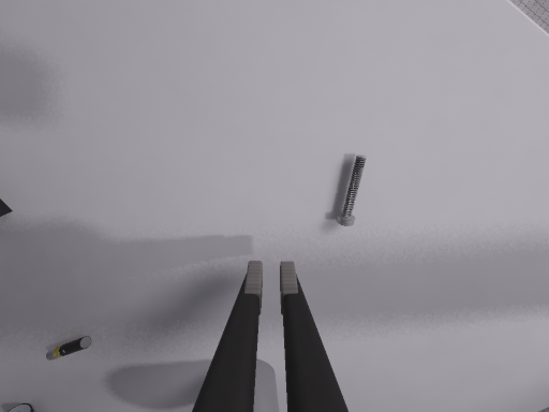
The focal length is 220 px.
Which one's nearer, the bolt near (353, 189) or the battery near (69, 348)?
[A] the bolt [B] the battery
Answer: A
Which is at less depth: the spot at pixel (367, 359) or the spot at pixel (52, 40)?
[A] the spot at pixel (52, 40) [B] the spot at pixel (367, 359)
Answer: A
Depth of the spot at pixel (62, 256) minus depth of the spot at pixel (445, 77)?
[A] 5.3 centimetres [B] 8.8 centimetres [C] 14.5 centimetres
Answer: A
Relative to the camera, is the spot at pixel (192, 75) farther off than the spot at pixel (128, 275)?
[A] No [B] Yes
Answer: A
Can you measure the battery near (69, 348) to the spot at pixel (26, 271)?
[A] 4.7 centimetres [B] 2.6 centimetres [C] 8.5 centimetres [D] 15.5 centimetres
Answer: C
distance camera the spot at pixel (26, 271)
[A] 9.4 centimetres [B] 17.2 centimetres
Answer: B
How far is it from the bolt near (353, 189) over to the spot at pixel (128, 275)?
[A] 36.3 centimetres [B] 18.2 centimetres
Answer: B
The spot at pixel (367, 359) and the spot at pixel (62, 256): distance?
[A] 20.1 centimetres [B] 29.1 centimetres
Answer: B
